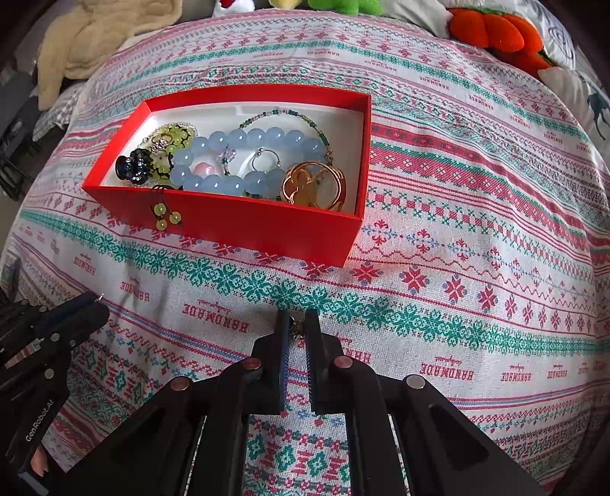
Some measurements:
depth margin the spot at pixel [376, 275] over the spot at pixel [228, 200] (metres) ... 0.035
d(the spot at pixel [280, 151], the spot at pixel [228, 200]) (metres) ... 0.054
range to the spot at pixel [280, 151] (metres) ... 0.124
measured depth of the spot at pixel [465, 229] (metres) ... 0.134
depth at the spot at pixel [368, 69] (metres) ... 0.197
